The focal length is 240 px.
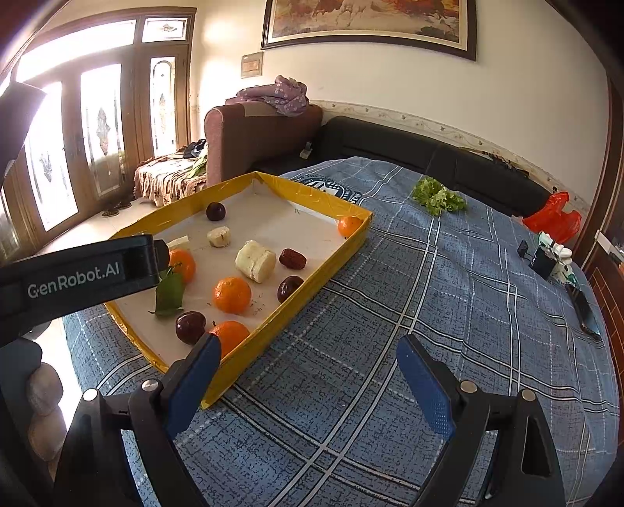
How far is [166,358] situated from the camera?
0.165 meters

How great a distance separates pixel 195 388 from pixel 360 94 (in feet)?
6.680

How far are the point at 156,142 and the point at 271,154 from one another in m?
2.128

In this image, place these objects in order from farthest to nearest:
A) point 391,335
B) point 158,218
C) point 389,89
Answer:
point 389,89
point 158,218
point 391,335

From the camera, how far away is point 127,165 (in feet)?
6.936

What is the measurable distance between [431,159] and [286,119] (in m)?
0.986

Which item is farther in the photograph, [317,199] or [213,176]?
[213,176]

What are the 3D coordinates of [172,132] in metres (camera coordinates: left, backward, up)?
(1.838, -2.456, 1.849)

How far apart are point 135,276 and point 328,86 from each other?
2.150m

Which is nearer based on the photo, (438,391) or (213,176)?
(438,391)

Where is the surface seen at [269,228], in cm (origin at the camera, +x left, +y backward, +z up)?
(5.5, -33.5, 5.8)

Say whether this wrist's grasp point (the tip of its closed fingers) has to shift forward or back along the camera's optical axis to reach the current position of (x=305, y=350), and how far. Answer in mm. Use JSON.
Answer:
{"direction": "forward", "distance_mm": 69}

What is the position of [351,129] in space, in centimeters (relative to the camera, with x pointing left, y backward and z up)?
(-30.4, -148.7, 99.7)

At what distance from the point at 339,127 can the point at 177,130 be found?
237.5 centimetres

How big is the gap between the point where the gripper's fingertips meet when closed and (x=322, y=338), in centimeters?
8.5

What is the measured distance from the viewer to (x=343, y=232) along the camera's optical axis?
331 millimetres

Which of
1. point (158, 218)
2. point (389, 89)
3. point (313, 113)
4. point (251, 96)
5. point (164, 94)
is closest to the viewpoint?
point (158, 218)

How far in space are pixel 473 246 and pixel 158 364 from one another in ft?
1.577

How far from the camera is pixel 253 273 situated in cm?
23.7

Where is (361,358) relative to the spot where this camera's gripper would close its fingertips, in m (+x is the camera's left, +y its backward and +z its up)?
(-0.045, -0.066, -0.042)

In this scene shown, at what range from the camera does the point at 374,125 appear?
1435 millimetres

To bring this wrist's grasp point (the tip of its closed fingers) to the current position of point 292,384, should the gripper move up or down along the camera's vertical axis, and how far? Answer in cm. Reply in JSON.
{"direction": "down", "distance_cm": 5.3}

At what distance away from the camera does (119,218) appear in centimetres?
187.0

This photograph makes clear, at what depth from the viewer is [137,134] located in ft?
6.609

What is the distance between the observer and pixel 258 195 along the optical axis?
0.402 metres

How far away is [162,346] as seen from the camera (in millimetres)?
174

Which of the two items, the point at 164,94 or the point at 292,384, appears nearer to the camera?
the point at 292,384
